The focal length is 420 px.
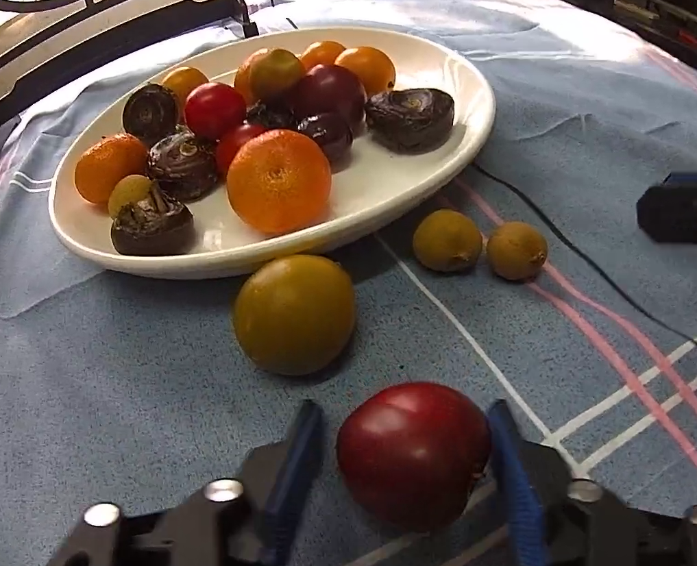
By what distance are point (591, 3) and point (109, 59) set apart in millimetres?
1161

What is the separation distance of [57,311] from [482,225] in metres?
0.21

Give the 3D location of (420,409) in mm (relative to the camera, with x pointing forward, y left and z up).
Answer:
(97, -17, -30)

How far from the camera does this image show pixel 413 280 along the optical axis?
0.533 feet

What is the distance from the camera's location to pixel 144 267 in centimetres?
13.8

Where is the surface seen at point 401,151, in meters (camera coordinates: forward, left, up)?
(0.212, -0.026, 0.069)

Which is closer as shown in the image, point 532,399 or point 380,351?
point 532,399

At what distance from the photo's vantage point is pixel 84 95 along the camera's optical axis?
374 mm

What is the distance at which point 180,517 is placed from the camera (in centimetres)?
6.8

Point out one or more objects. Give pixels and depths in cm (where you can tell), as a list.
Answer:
- white oval plate (449,159)
- yellow-green fruit (293,314): 12.4 cm
- dark red plum (413,464): 8.9 cm

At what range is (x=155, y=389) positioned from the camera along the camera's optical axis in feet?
0.47

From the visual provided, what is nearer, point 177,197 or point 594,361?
point 594,361

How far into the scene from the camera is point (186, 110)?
0.617 feet

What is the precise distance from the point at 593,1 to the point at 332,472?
133.3 cm

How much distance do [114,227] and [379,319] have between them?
0.12 metres

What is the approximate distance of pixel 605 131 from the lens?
209mm

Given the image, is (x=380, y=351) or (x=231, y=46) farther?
(x=231, y=46)

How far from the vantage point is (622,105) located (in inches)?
9.90
